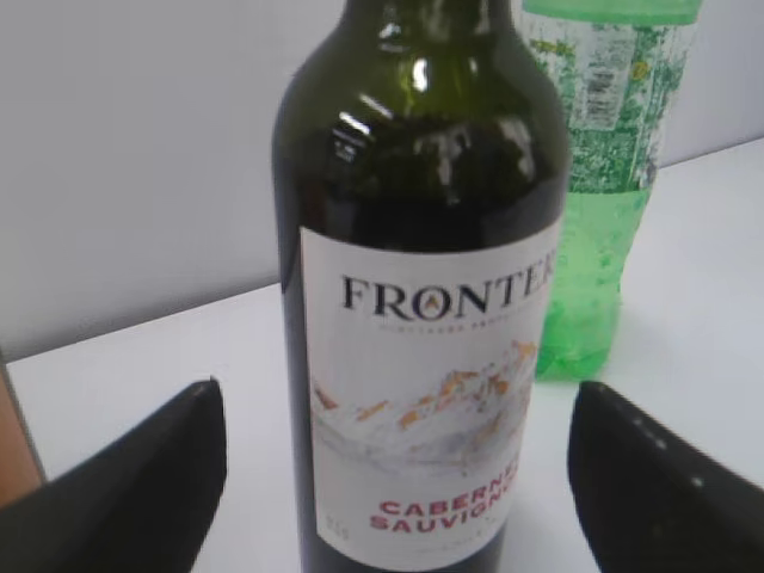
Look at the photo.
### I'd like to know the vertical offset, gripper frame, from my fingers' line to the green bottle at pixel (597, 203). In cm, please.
up by 1.9

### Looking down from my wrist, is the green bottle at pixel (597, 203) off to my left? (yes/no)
No.

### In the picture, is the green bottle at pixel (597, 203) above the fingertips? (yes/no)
Yes.

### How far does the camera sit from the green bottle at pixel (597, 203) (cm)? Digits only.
21.7

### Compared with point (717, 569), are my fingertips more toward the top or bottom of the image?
Top.

